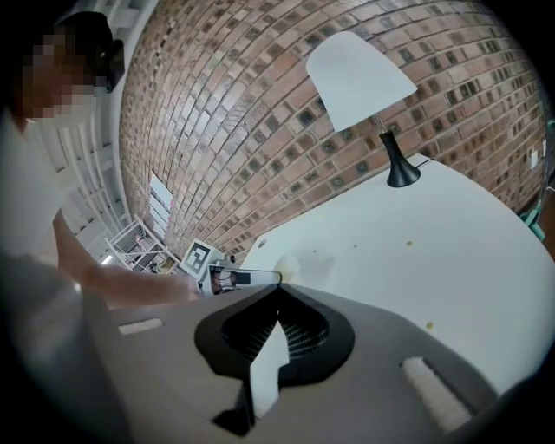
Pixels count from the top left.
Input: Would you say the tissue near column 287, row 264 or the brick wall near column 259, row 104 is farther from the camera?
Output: The brick wall
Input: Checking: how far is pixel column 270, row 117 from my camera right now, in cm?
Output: 37.6 cm
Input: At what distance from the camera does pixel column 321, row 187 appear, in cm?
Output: 47.5 cm
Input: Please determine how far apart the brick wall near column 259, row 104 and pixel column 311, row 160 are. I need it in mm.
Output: 269 mm
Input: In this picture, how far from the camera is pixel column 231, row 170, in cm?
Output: 54.6 cm
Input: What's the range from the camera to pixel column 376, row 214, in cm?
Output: 26.4 cm
